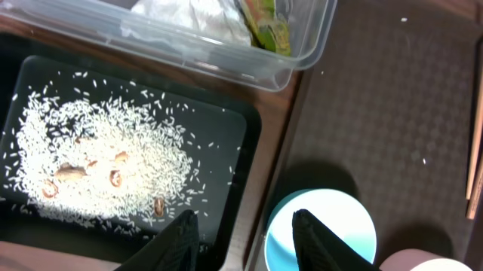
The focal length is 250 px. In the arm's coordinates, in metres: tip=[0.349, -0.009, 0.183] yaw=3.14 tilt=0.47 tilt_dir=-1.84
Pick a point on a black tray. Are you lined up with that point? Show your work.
Black tray: pixel (223, 123)
Where the gripper would land: (220, 165)
Gap right in the picture ≈ 0.004 m
Gap up in the picture ≈ 0.048 m
Picture right, in the arm's axes = (cos(yaw), sin(yaw)) = (cos(3.14), sin(3.14)) = (-1.000, 0.002)
Picture up, in the arm's axes = (-sin(yaw), cos(yaw)) = (-0.002, -1.000)
Move = gap right × picture right + gap up × picture up = 0.004 × (-1.000, 0.002) + 0.048 × (-0.002, -1.000) = (-0.004, -0.048) m
Goal = tip + move = (0.349, -0.009) + (-0.004, -0.048) = (0.345, -0.057) m
Distance to move = √((-0.004)² + (-0.048)²) = 0.048 m
Lined up (within 0.02 m)? 0.048 ≥ 0.02, so no
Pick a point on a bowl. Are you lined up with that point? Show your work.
Bowl: pixel (334, 207)
Where the gripper would land: (220, 165)
Gap right in the picture ≈ 0.133 m
Gap up in the picture ≈ -0.049 m
Picture right, in the arm's axes = (cos(yaw), sin(yaw)) = (cos(3.14), sin(3.14)) = (-1.000, 0.002)
Picture up, in the arm's axes = (-sin(yaw), cos(yaw)) = (-0.002, -1.000)
Move = gap right × picture right + gap up × picture up = 0.133 × (-1.000, 0.002) + (-0.049) × (-0.002, -1.000) = (-0.133, 0.049) m
Goal = tip + move = (0.349, -0.009) + (-0.133, 0.049) = (0.216, 0.040) m
Distance to move = √((-0.133)² + 0.049²) = 0.142 m
Lined up (within 0.02 m)? 0.142 ≥ 0.02, so no
